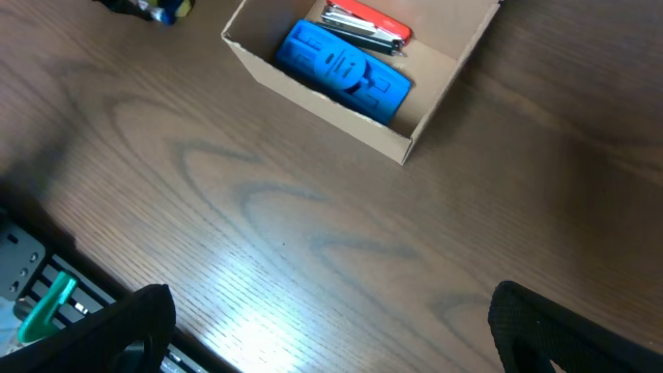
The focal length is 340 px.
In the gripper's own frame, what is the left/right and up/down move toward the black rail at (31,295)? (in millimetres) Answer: left: 328; down: 191
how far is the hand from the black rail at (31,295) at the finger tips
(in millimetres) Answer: 433
